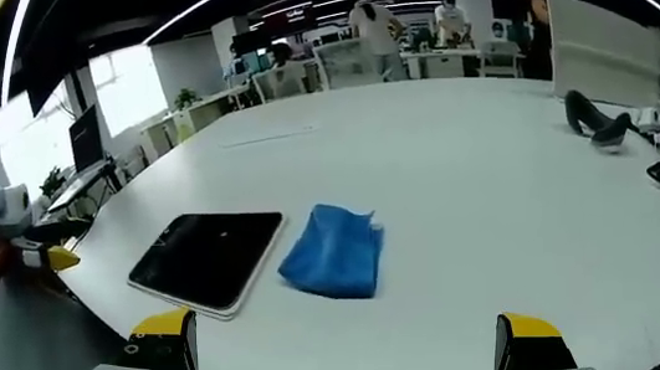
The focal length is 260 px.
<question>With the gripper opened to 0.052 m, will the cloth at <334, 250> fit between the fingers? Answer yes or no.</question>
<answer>No</answer>
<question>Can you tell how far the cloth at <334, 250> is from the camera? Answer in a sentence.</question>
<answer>The camera depth at the cloth at <334, 250> is 0.253 m.</answer>
